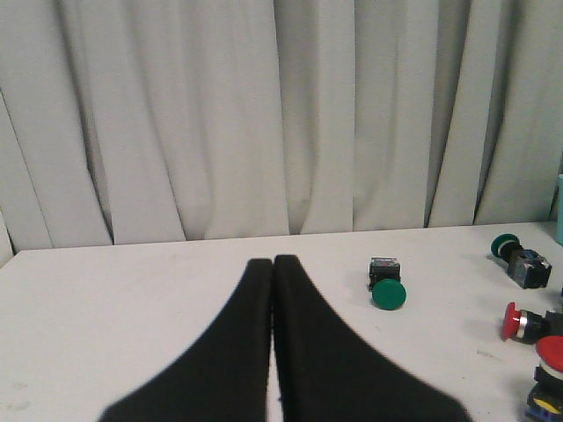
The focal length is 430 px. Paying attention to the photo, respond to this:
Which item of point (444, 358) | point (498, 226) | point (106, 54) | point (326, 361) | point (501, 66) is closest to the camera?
point (326, 361)

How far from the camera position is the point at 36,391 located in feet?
1.29

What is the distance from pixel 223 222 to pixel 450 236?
36.1 centimetres

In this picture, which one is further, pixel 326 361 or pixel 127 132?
pixel 127 132

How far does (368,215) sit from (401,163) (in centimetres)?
9.9

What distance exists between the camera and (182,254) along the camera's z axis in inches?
25.71

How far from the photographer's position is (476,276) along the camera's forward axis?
22.60 inches

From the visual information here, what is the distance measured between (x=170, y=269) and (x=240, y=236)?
129 mm

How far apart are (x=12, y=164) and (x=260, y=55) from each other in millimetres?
380

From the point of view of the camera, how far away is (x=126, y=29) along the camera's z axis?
0.56 m

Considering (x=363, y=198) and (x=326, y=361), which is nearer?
(x=326, y=361)

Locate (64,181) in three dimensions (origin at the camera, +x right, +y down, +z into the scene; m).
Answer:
(-0.313, -0.017, 0.632)

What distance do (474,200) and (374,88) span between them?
25.1 centimetres

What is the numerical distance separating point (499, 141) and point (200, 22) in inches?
18.54

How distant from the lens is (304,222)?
69.2 centimetres

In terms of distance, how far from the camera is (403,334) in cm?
46.2

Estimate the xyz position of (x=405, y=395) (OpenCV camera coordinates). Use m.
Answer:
(0.017, 0.028, 0.060)

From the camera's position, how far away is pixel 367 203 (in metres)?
0.69

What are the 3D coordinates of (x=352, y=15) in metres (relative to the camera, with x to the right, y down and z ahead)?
(0.093, -0.233, 0.571)

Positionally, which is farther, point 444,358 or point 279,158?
point 279,158

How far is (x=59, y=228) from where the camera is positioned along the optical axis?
660 mm

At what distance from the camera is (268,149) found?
0.64m

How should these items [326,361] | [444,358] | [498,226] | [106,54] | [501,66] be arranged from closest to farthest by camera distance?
1. [326,361]
2. [444,358]
3. [106,54]
4. [501,66]
5. [498,226]
